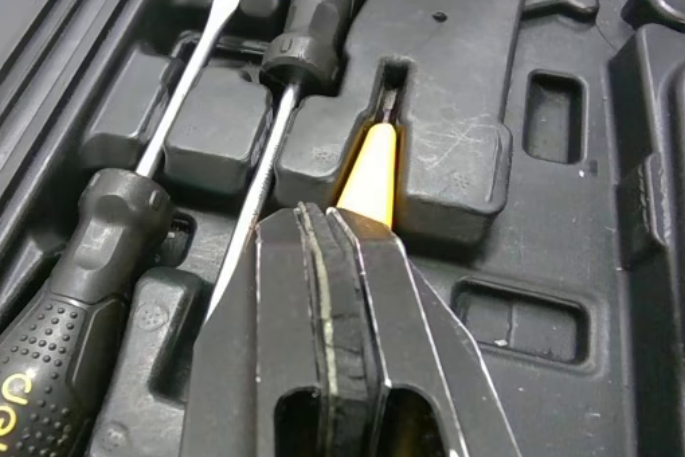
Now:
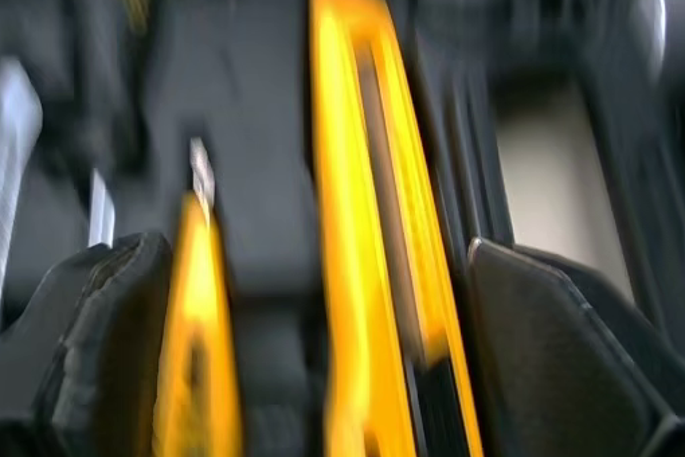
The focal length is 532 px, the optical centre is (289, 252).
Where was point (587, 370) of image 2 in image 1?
on the gripper
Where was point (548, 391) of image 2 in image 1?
on the gripper
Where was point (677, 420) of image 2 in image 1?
on the gripper
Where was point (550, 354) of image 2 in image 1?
on the gripper
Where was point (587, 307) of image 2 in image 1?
on the gripper
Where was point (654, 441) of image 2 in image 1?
on the gripper
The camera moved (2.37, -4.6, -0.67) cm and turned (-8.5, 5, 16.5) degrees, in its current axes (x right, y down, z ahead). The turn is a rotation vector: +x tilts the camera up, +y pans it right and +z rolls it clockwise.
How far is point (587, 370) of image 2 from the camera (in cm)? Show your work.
Same point in image 1: it moves with the camera, so can't triangulate
Depth ≈ 6.6 cm
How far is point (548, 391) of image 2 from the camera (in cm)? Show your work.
Same point in image 1: it moves with the camera, so can't triangulate
Depth ≈ 7.4 cm
